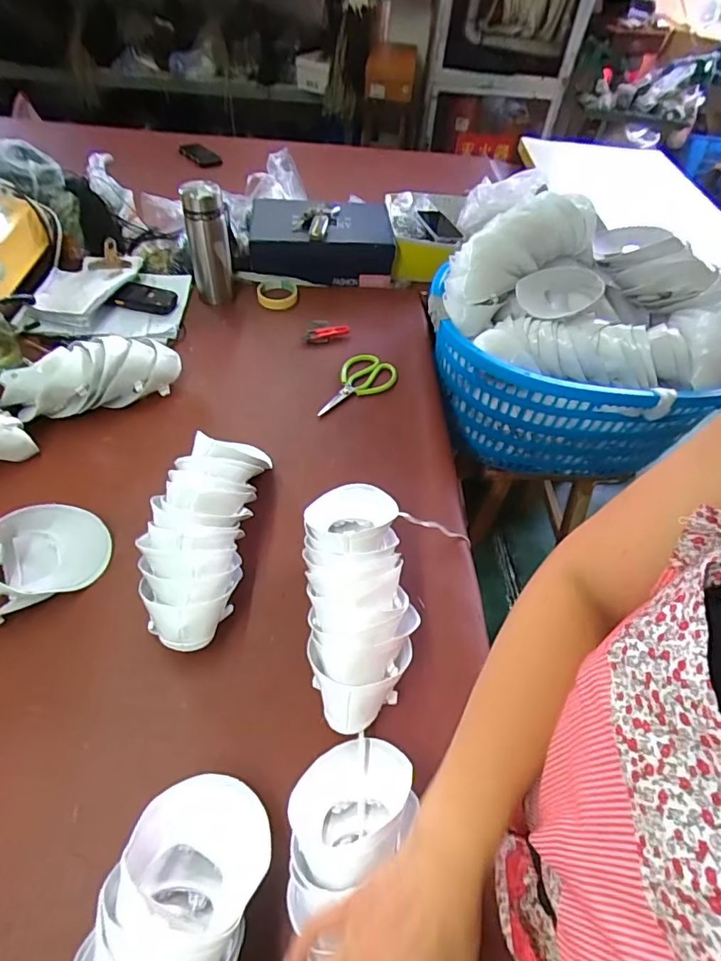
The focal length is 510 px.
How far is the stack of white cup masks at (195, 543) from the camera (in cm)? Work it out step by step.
Edge pixels: (222, 440), (166, 648)
Actual size ≈ 29.4 cm
Size in the image = √((222 − 166)² + (648 − 440)²) = 215 px
Depth = focal length × actual size ÷ size in the image = 510 × 29.4 ÷ 215 = 69.7 cm
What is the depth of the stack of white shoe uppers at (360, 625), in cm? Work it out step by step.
Edge pixels: (351, 485), (364, 734)
Actual size ≈ 31.1 cm
Size in the image = √((364 − 351)² + (734 − 485)²) = 249 px
Depth = focal length × actual size ÷ size in the image = 510 × 31.1 ÷ 249 = 63.7 cm
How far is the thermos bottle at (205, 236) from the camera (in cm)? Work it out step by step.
Edge pixels: (198, 180), (219, 306)
Actual size ≈ 25.9 cm
Size in the image = √((219 − 198)² + (306 − 180)²) = 128 px
Depth = focal length × actual size ÷ size in the image = 510 × 25.9 ÷ 128 = 103.2 cm
